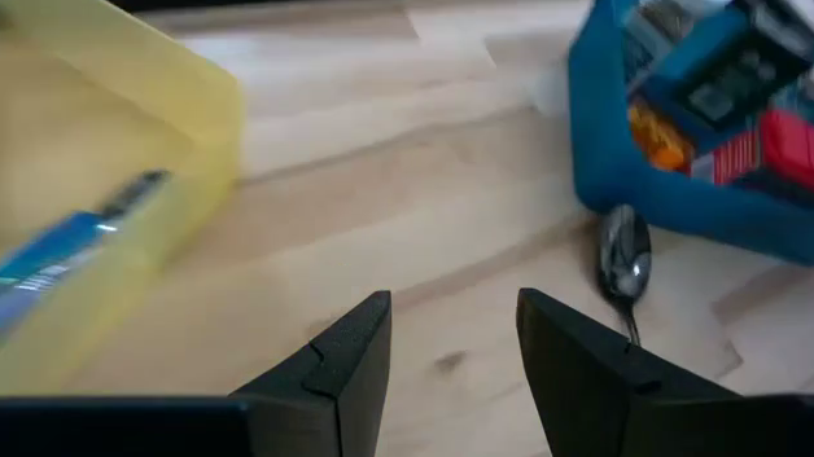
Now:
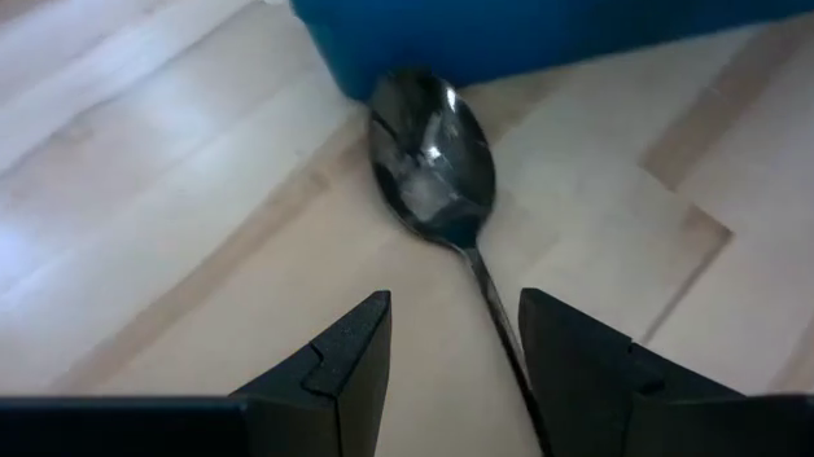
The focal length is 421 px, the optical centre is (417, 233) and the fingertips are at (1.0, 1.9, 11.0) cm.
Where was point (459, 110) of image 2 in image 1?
[647, 237]
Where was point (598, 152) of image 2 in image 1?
[692, 290]
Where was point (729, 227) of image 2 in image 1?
[742, 358]
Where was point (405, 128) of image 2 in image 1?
[629, 236]
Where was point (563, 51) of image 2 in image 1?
[693, 229]
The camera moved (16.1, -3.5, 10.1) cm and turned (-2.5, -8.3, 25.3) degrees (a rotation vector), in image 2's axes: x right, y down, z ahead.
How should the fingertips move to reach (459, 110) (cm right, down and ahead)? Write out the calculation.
Match in image 1: (647, 237)
Lens distortion: small
With the camera's turn undone = (647, 237) rotated by (2.5, 8.3, -25.3) degrees = (706, 96)
Shift in x = 706 - 459 = 247 px
Pixels from centre = 706 - 417 = 289 px
Depth = (focal length × move right - pixels from centre × move ahead) / shift = (421 × 16.1 - 289 × 10.1) / 247 = (6778.1 - 2918.9) / 247 = 3859.2 / 247 = 15.6 cm
Right of the camera = (x - centre x) × depth / focal length = (459 - 417) × 15.6 / 421 = 1.6 cm
Down from the camera = (y - centre y) × depth / focal length = (110 - 233) × 15.6 / 421 = -4.6 cm
Offset = (right, down, depth) - fingertips = (1.6, -4.6, 15.6) - (1.0, 1.9, 11.0) = (0.6, -6.5, 4.6) cm
Would the fingertips close on that exact spot? no
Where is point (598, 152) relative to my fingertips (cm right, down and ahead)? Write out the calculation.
Match in image 1: (692, 290)
Lens distortion: small
With the camera's turn undone = (692, 290) rotated by (2.5, 8.3, -25.3) degrees = (781, 126)
Shift in x = 781 - 598 = 183 px
Pixels from centre = 781 - 417 = 364 px
Depth = (focal length × move right - pixels from centre × move ahead) / shift = (421 × 16.1 - 364 × 10.1) / 183 = (6778.1 - 3676.4) / 183 = 3101.7 / 183 = 16.9 cm
Right of the camera = (x - centre x) × depth / focal length = (598 - 417) × 16.9 / 421 = 7.3 cm
Down from the camera = (y - centre y) × depth / focal length = (152 - 233) × 16.9 / 421 = -3.3 cm
Offset = (right, down, depth) - fingertips = (7.3, -3.3, 16.9) - (1.0, 1.9, 11.0) = (6.3, -5.2, 5.9) cm
Would the fingertips close on that exact spot? no
